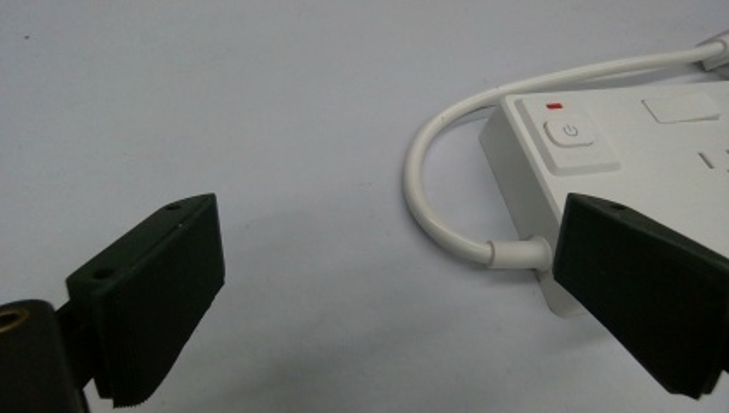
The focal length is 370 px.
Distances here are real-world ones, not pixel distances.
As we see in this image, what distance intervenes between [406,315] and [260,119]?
0.11 metres

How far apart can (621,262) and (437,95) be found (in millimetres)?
131

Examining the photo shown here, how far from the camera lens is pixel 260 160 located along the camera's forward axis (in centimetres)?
15.9

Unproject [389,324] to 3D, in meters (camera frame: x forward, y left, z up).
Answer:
(0.129, -0.009, -0.041)

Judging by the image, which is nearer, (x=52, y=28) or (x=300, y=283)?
(x=300, y=283)

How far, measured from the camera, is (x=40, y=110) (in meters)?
0.16

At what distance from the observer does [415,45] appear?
20.6 centimetres

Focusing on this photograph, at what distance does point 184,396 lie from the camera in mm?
113

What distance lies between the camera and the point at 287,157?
0.528 feet

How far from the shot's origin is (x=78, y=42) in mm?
186

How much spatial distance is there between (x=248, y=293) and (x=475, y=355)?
0.265 ft

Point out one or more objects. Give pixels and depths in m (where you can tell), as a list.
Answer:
- power button (571,133): 0.143 m
- white cord (430,214)

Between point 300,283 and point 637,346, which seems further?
point 300,283

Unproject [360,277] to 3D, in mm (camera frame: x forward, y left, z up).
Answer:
(136, 2, -26)

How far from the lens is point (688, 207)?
0.13 m

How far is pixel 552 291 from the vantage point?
133 millimetres

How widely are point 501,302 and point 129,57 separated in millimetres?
205

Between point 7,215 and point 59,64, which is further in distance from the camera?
point 59,64
